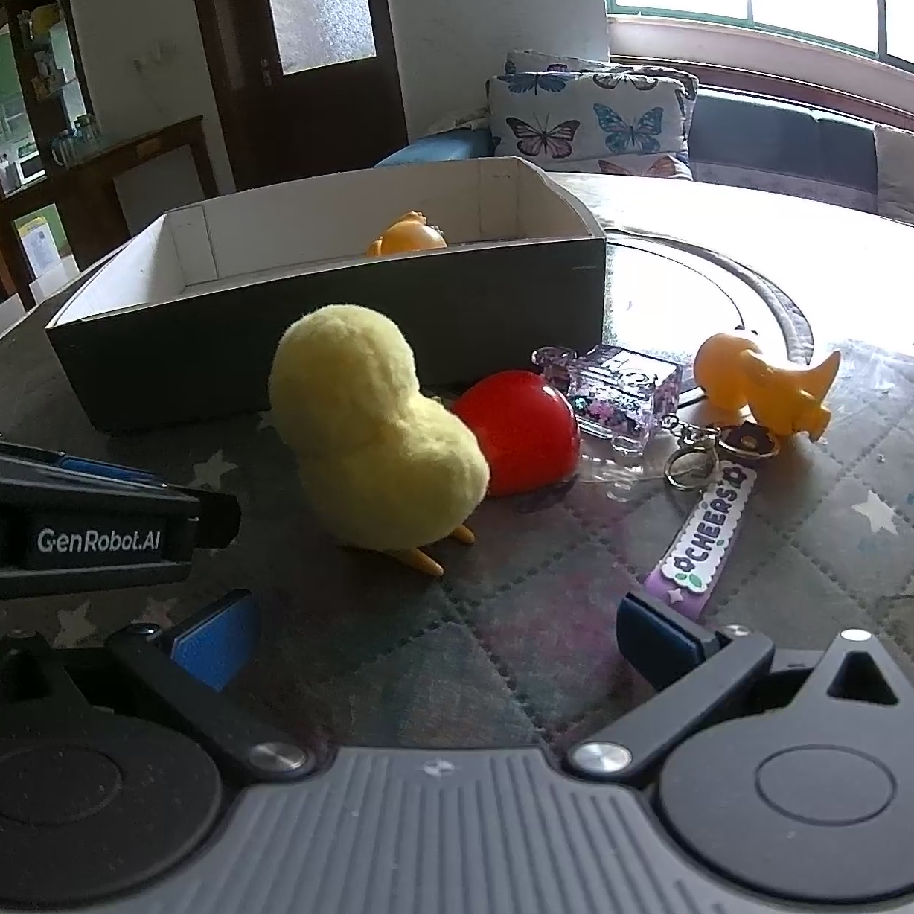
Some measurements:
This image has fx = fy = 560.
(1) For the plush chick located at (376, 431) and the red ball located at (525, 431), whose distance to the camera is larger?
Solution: red ball
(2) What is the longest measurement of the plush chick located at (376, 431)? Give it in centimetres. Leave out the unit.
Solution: 7.8
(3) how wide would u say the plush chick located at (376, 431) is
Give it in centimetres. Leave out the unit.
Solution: 5.1
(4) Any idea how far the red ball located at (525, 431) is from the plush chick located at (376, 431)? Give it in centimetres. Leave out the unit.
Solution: 6.8
